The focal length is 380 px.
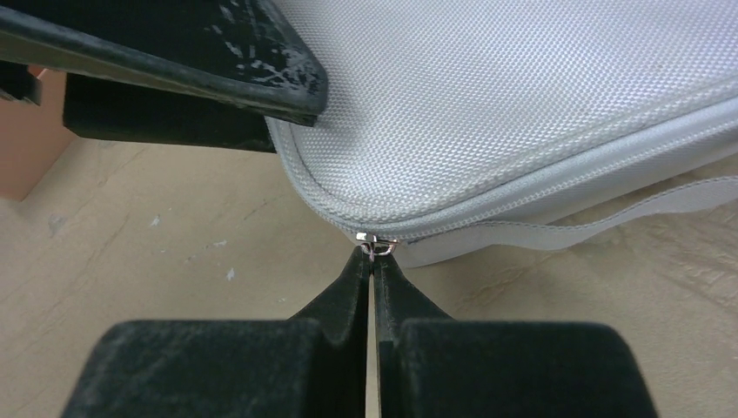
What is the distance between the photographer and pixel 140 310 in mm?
231

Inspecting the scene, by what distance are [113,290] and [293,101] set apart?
0.720 ft

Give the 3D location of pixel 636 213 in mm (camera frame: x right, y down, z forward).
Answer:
(127, -1, 183)

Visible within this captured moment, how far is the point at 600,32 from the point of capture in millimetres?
114

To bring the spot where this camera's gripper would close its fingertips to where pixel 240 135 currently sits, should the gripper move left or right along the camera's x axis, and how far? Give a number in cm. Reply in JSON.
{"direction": "left", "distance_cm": 5.3}

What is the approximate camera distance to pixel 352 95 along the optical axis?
0.121 m

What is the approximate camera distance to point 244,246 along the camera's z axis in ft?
0.747

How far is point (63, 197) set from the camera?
0.273 meters

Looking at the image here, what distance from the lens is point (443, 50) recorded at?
0.123 metres

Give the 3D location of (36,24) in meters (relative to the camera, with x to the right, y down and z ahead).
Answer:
(-0.061, -0.035, 0.068)

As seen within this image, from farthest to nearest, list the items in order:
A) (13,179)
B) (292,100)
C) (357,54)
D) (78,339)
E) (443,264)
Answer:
(13,179)
(78,339)
(443,264)
(357,54)
(292,100)

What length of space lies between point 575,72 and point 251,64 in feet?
0.296

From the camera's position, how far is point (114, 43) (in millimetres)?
76

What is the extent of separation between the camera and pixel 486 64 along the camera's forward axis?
11.7 centimetres

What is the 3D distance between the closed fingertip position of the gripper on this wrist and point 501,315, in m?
0.080

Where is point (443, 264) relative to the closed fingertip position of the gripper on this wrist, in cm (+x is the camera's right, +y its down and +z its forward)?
(3.7, 1.0, 4.9)

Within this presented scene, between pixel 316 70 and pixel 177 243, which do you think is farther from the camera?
pixel 177 243

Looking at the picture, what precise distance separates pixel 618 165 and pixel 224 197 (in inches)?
8.45

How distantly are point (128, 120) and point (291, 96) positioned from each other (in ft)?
0.273

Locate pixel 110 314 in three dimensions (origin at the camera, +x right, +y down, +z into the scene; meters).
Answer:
(-0.166, 0.062, 0.234)

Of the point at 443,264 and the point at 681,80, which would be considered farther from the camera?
the point at 443,264

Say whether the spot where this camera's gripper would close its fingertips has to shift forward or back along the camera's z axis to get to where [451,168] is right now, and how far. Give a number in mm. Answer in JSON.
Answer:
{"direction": "back", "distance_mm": 42}

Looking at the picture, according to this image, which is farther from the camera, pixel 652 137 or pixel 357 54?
pixel 357 54

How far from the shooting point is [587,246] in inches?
7.31

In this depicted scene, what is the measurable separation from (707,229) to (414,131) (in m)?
0.161

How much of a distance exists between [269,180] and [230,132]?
8.8 cm

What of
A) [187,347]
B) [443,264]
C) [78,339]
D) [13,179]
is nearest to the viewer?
[187,347]
